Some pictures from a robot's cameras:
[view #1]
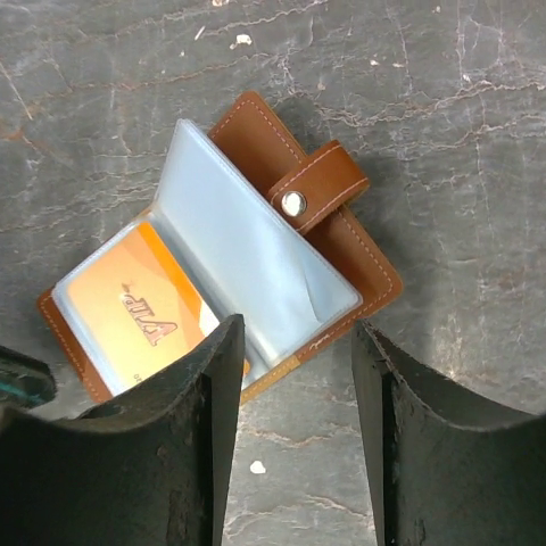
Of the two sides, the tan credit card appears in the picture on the left.
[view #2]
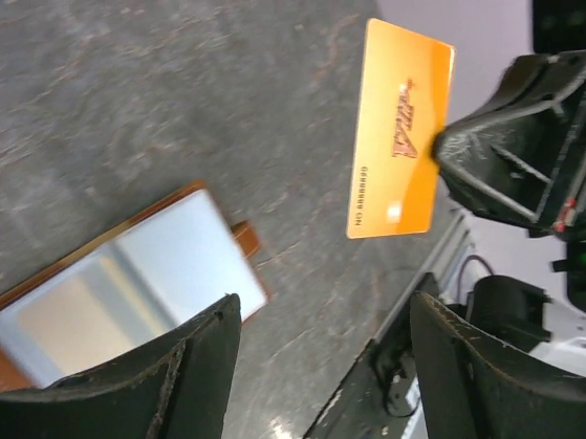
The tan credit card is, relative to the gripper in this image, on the right.
